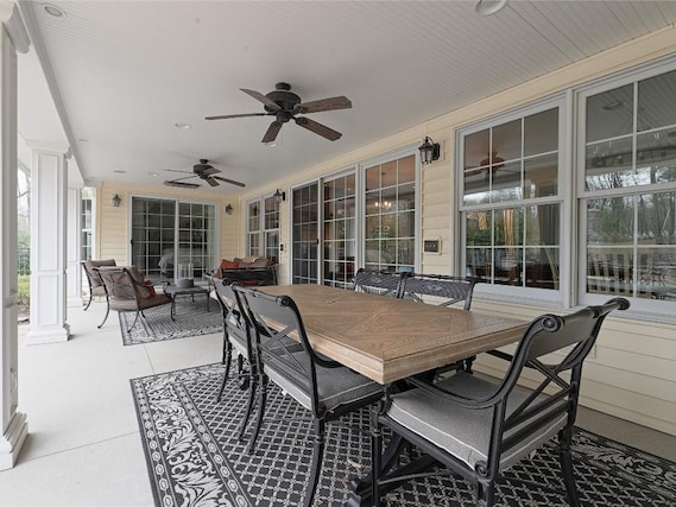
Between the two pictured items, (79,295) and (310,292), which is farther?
(79,295)

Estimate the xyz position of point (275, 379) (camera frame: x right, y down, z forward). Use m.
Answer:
(-0.36, 0.71, 1.86)

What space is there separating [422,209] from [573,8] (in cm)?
220

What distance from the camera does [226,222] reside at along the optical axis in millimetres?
9169

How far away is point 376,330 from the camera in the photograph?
156 cm

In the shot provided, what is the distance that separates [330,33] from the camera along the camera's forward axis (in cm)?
233

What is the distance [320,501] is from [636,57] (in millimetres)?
3547

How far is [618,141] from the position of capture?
8.70 feet

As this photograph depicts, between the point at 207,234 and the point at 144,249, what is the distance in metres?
1.60

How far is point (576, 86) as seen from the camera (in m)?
2.81

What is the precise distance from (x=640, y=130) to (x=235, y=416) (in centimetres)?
361

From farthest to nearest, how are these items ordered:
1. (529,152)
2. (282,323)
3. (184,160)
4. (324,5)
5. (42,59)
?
(184,160) → (529,152) → (42,59) → (324,5) → (282,323)

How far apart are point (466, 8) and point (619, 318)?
8.03ft

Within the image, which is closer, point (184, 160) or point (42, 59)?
point (42, 59)

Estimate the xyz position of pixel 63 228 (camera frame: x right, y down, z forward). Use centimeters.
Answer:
(-339, -31, 395)

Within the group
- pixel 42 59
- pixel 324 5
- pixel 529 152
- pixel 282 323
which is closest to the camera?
pixel 282 323

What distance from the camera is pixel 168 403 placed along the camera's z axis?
247 centimetres

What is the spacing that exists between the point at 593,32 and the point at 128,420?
13.8ft

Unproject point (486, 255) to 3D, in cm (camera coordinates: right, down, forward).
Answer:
(154, 2, 354)

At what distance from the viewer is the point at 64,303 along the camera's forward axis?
416cm

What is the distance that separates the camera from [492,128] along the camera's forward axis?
11.3 ft

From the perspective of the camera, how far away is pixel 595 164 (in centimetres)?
277

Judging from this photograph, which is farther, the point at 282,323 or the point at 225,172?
the point at 225,172
